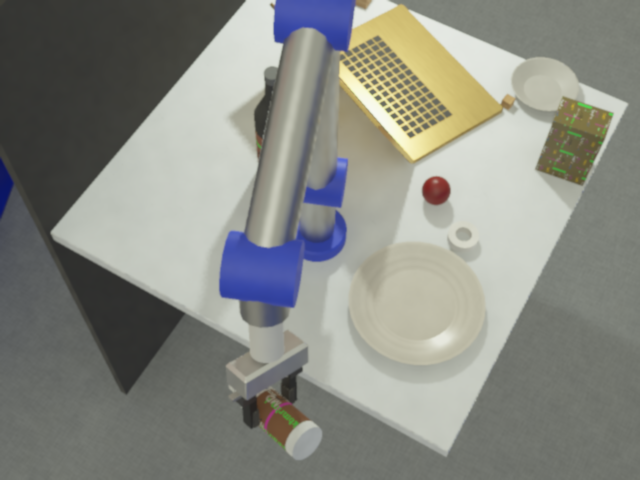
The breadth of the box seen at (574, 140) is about 0.3 ft.
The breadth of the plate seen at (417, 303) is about 0.8 ft.
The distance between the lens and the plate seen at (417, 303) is 5.5 ft.
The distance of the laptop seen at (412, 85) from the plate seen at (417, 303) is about 1.7 ft.
